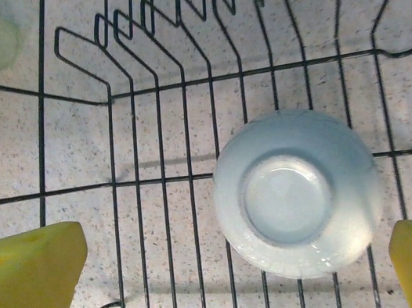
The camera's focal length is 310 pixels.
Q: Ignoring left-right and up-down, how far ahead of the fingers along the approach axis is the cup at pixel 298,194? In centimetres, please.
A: Roughly 6.0 cm ahead of the tips.
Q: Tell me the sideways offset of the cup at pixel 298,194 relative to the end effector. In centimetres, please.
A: My estimate is 3.3 cm right.
